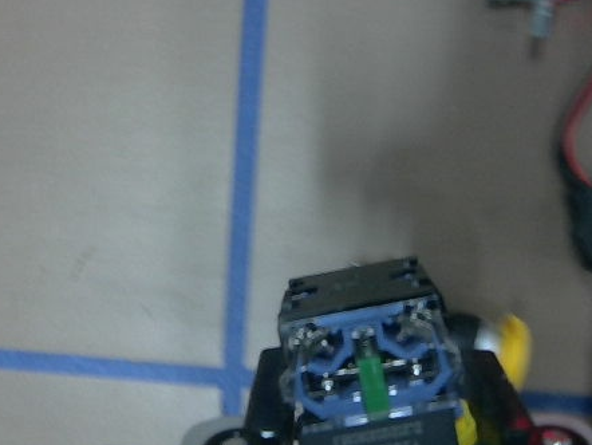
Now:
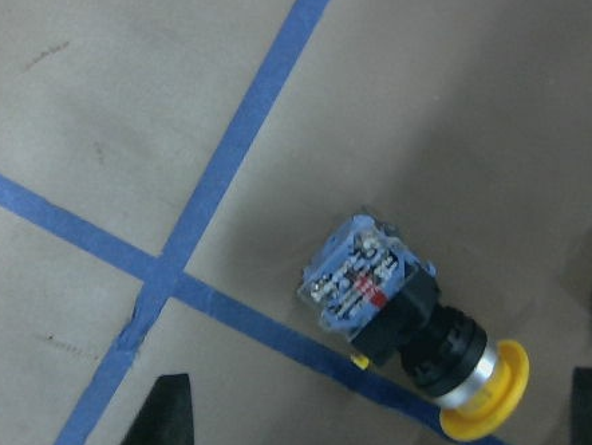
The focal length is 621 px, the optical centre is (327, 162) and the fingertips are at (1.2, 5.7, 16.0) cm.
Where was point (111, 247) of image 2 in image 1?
[187, 374]
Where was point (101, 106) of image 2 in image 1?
[135, 280]
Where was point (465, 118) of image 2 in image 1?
[398, 164]
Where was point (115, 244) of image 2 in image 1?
[189, 371]
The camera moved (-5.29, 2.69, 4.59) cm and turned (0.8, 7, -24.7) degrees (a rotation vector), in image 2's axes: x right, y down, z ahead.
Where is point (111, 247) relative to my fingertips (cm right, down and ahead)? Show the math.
Match in image 1: (187, 374)
Lens distortion: small
Corrected for the turn = (187, 374) rotated by (-0.8, -7, 24.7) degrees = (23, 295)
Shift in x = 23 − 111 = -88 px
Pixels from centre = 23 − 327 = -304 px
Depth = (focal length × move right − pixels from centre × move ahead) / shift = (621 × (-5.29) − (-304) × 4.59) / (-88) = (-3285.09 − (-1395.36)) / (-88) = -1889.73 / (-88) = 21.5 cm
Right of the camera = (x − centre x) × depth / focal length = (111 − 327) × 21.5 / 621 = -7.5 cm
Down from the camera = (y − centre y) × depth / focal length = (247 − 162) × 21.5 / 621 = 2.9 cm
From the fingertips = (right, down, depth) − fingertips = (-7.5, 2.9, 21.5) − (1.2, 5.7, 16.0) = (-8.7, -2.8, 5.5) cm
Between the fingers? no
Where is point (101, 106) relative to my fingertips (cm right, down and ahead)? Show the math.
Match in image 1: (135, 280)
Lens distortion: small
Corrected for the turn = (135, 280) rotated by (-0.8, -7, 24.7) degrees = (14, 182)
Shift in x = 14 − 101 = -87 px
Pixels from centre = 14 − 327 = -313 px
Depth = (focal length × move right − pixels from centre × move ahead) / shift = (621 × (-5.29) − (-313) × 4.59) / (-87) = (-3285.09 − (-1436.67)) / (-87) = -1848.42 / (-87) = 21.2 cm
Right of the camera = (x − centre x) × depth / focal length = (101 − 327) × 21.2 / 621 = -7.7 cm
Down from the camera = (y − centre y) × depth / focal length = (106 − 162) × 21.2 / 621 = -1.9 cm
From the fingertips = (right, down, depth) − fingertips = (-7.7, -1.9, 21.2) − (1.2, 5.7, 16.0) = (-8.9, -7.6, 5.2) cm
Between the fingers? no
